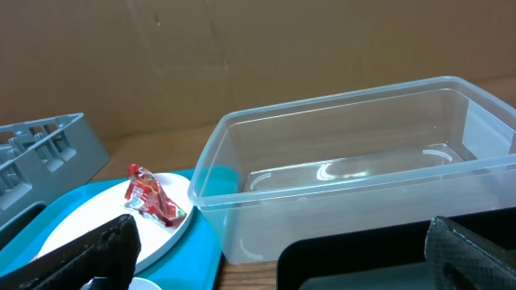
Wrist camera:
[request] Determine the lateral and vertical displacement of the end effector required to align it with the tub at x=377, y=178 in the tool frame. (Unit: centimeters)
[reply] The sideways and vertical offset from the gripper's axis to the tub at x=377, y=178 is 8.2 cm to the right and 8.2 cm down.
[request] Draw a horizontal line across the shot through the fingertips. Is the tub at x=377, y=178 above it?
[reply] Yes.
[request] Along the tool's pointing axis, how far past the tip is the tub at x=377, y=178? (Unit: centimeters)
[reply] Counting only the direction the gripper points, the tub at x=377, y=178 is ahead of the jaw tips by 14.5 cm.
